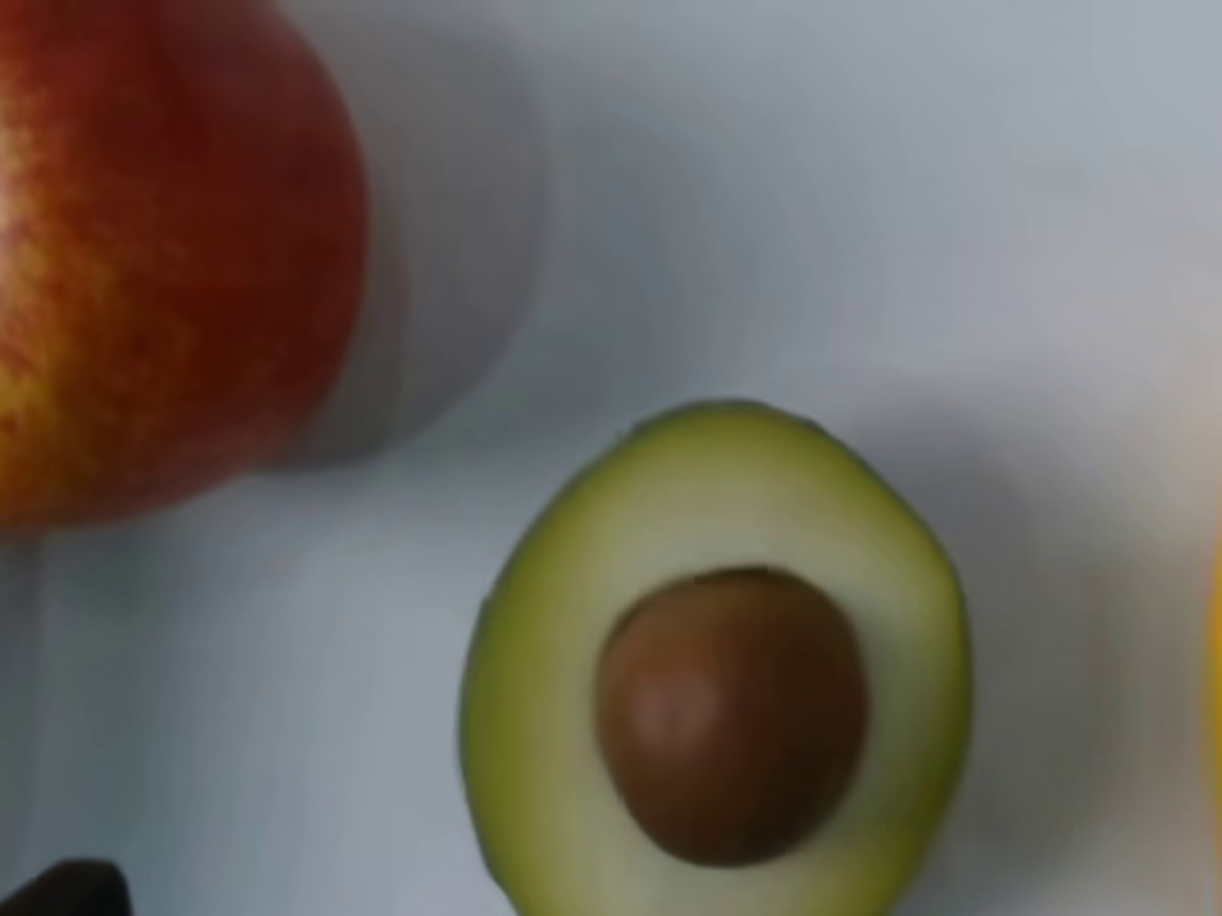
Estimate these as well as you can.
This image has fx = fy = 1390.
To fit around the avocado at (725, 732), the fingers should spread 73mm.
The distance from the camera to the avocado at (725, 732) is 162mm.
